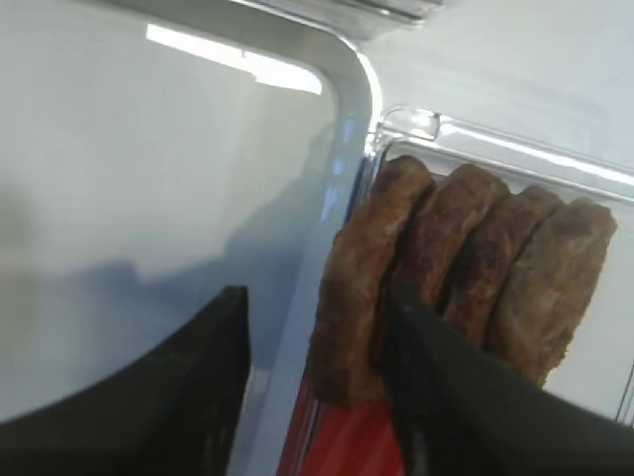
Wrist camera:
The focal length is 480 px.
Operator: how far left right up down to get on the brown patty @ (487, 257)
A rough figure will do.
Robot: 6 centimetres to the right and 1 centimetre up
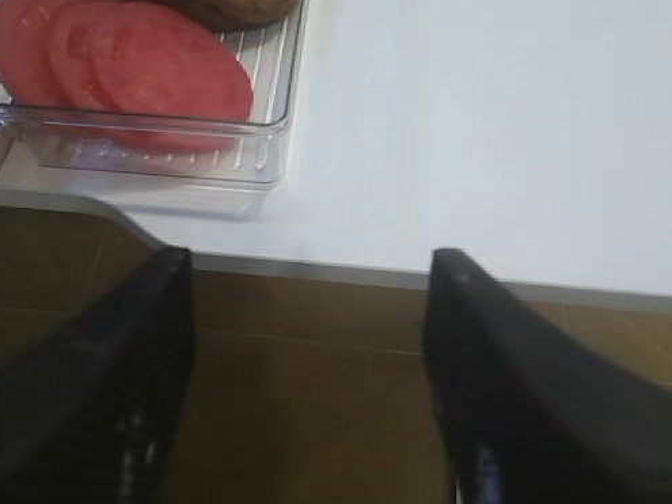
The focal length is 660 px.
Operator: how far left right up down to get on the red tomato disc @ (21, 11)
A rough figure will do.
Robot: 13 centimetres to the left and 3 centimetres up
